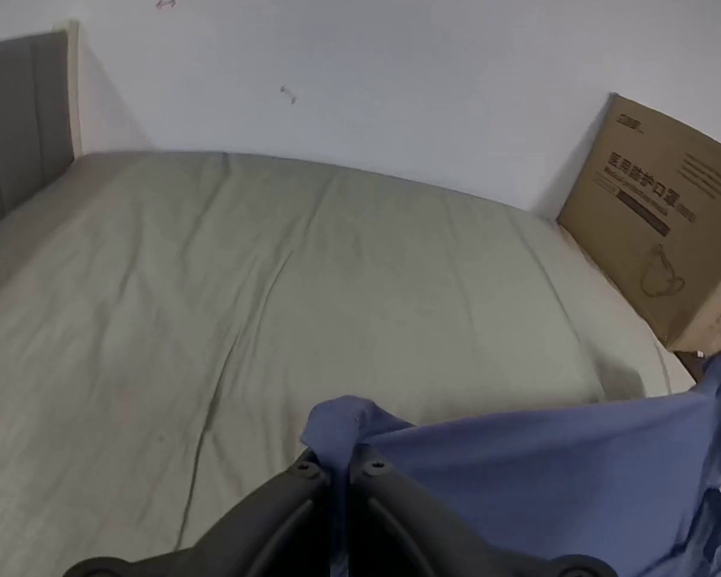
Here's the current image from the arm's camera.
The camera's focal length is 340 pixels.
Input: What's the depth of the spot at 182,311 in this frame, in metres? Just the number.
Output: 0.344
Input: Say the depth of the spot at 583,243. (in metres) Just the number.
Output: 0.920
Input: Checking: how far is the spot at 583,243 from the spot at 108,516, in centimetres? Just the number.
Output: 121.4
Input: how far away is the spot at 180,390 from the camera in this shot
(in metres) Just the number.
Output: 0.270
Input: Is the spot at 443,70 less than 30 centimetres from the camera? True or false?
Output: False
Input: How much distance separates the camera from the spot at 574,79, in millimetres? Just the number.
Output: 747
